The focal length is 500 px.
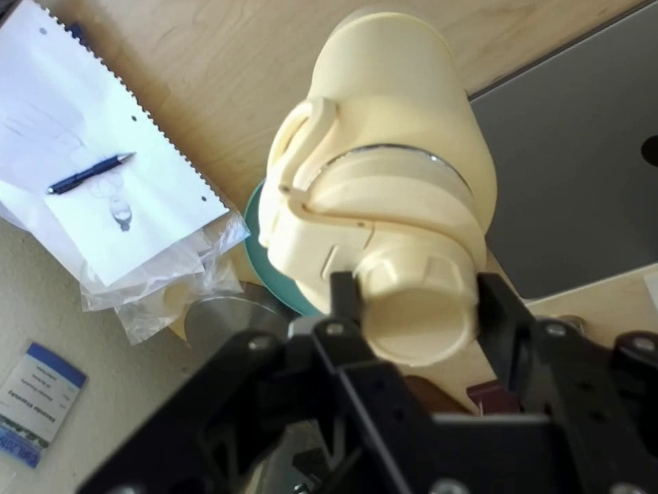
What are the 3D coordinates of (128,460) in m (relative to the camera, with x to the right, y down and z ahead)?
(-0.033, 0.035, 0.083)

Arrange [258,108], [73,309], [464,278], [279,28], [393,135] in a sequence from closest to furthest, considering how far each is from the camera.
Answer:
[464,278], [393,135], [279,28], [258,108], [73,309]

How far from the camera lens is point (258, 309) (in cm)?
63.6

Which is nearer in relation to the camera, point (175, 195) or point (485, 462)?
point (485, 462)

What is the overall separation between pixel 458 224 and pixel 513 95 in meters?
0.318

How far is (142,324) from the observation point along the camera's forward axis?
0.692 metres

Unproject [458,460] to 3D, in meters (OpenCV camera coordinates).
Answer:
(0.020, 0.033, 0.077)

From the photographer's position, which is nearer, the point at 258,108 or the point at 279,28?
the point at 279,28

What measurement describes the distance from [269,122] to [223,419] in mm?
448

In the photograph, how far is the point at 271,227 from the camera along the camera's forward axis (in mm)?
181

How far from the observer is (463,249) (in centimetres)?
17.0

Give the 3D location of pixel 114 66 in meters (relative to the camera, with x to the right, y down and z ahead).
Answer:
(-0.215, -0.181, 0.502)

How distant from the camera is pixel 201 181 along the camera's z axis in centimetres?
54.3

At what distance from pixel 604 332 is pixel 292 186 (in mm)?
532

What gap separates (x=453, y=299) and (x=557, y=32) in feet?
1.174

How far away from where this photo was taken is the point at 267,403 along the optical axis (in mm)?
115

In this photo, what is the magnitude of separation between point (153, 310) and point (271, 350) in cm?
61.0

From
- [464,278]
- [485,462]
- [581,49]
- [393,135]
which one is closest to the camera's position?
[485,462]

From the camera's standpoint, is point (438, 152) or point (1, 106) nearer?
point (438, 152)

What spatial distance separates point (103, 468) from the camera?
0.082 meters

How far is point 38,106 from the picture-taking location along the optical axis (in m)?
0.525

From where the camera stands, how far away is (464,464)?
3.02 inches

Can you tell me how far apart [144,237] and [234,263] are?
4.46 inches
